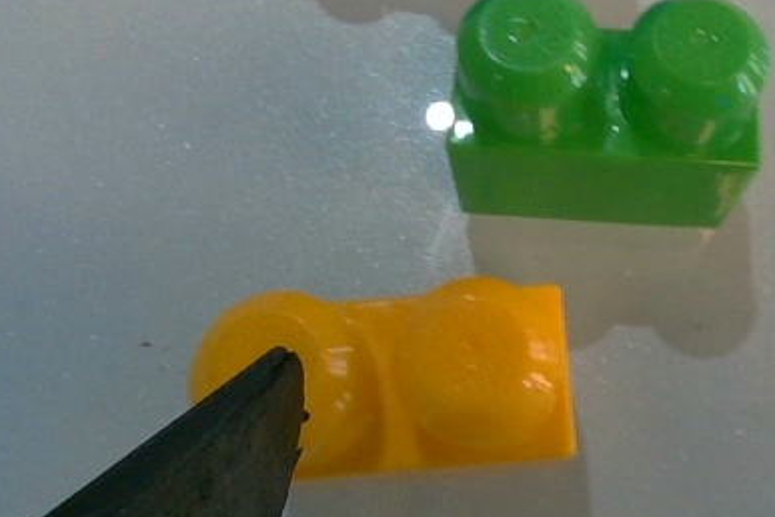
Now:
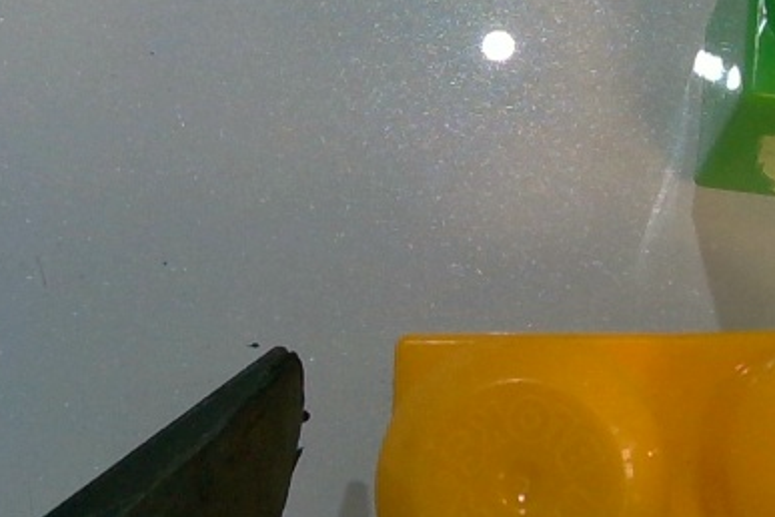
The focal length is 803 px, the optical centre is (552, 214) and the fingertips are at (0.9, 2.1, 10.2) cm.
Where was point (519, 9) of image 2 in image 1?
[349, 91]
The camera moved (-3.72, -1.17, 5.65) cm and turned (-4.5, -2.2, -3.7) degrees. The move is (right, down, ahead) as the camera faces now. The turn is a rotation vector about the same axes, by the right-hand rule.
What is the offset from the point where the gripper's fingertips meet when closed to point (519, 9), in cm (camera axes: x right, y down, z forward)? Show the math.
In image 1: (349, 91)
Lens distortion: small
With the camera's turn undone = (349, 91) rotated by (4.5, 2.2, 3.7) degrees = (389, 15)
Parallax in x = 389 - 519 = -130 px
Pixels from centre = 389 - 552 = -163 px
Depth = (focal length * move right - pixels from centre * move ahead) / parallax = (803 * (-3.72) - (-163) * 5.65) / (-130) = (-2987.16 - (-920.95)) / (-130) = -2066.21 / (-130) = 15.9 cm
Right of the camera = (x - centre x) * depth / focal length = (519 - 552) * 15.9 / 803 = -0.7 cm
Down from the camera = (y - centre y) * depth / focal length = (9 - 214) * 15.9 / 803 = -4.1 cm
Offset = (right, down, depth) - fingertips = (-0.7, -4.1, 15.9) - (0.9, 2.1, 10.2) = (-1.6, -6.2, 5.7) cm
Between the fingers? no
